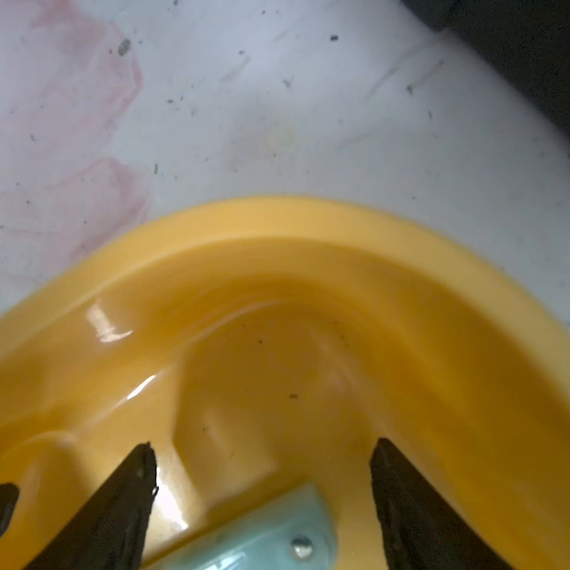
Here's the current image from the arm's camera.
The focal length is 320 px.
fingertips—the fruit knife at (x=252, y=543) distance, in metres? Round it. The fruit knife at (x=252, y=543) is 0.03 metres away.
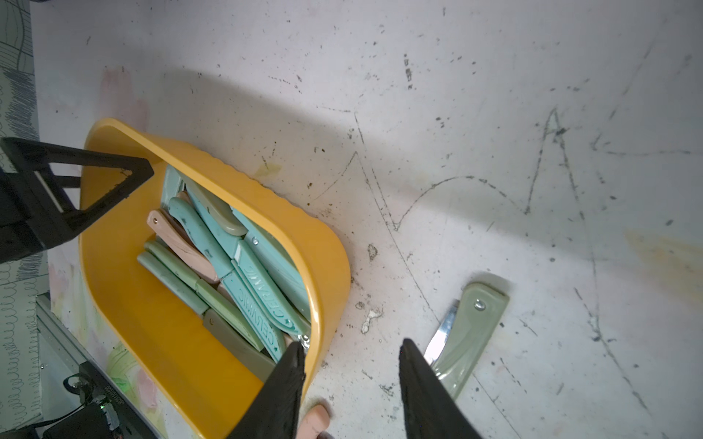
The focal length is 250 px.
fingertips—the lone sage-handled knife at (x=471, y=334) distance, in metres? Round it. The lone sage-handled knife at (x=471, y=334) is 0.09 metres away.
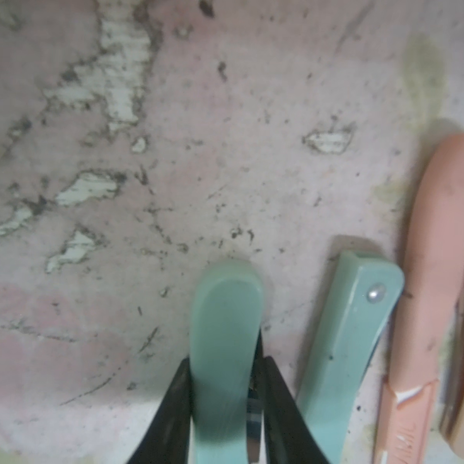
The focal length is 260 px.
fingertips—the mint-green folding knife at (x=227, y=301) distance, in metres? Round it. The mint-green folding knife at (x=227, y=301) is 0.03 metres away.
